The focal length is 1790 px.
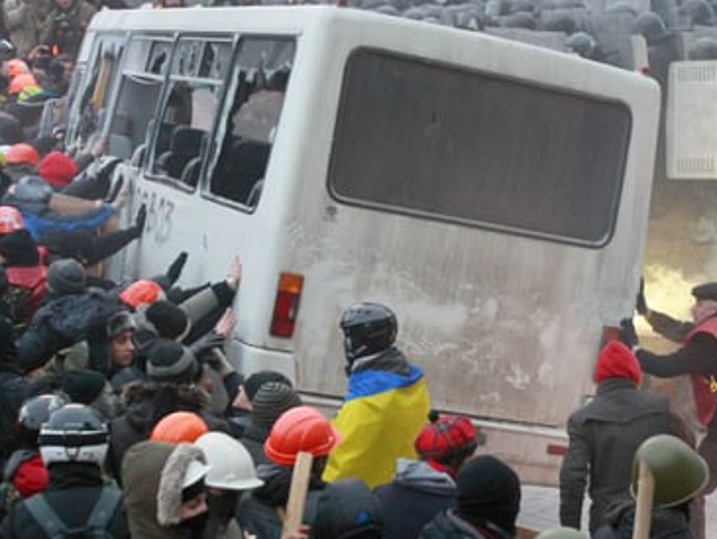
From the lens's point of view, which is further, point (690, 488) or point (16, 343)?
point (16, 343)

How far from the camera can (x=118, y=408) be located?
6749 millimetres

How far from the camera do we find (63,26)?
60.5 feet

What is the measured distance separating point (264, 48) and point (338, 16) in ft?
2.26

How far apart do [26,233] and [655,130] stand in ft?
10.3

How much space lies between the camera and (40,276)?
877cm

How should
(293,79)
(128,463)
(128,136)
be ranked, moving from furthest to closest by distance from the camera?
(128,136) → (293,79) → (128,463)

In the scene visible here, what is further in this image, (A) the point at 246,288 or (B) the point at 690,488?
(A) the point at 246,288

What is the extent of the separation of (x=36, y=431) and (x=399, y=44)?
2963 millimetres

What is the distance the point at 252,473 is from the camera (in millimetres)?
5284

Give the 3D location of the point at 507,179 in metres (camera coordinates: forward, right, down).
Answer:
(8.50, 0.71, -0.42)

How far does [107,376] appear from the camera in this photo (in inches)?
297

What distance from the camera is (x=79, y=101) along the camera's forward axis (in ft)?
43.5

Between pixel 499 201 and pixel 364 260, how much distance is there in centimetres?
74

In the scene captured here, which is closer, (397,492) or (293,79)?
(397,492)

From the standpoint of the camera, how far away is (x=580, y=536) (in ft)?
15.0

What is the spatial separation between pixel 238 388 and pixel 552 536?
3330 mm

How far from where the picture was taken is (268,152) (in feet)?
27.5

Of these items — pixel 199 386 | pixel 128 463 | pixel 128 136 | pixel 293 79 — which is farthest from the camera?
pixel 128 136

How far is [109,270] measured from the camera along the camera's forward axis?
11.0 m

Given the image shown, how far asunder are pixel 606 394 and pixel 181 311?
1832 mm

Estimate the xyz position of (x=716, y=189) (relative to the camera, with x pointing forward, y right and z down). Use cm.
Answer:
(1429, 285, -63)

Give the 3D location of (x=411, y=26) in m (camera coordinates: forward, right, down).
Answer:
(8.26, 0.24, -1.12)
